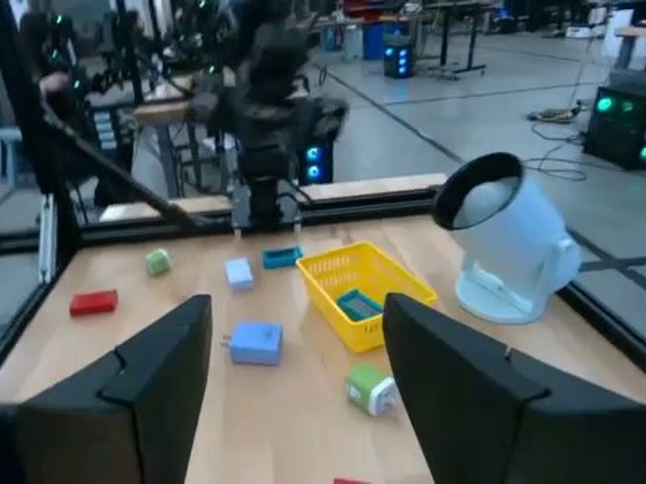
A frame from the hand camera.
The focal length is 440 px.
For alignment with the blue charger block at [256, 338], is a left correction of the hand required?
yes
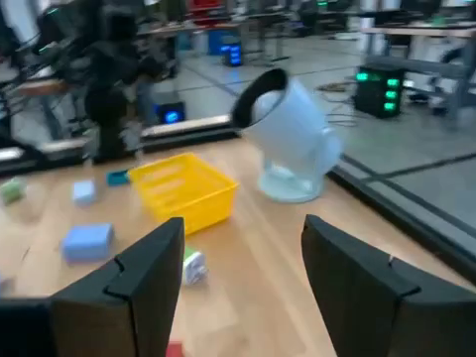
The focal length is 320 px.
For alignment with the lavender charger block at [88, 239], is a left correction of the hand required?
yes
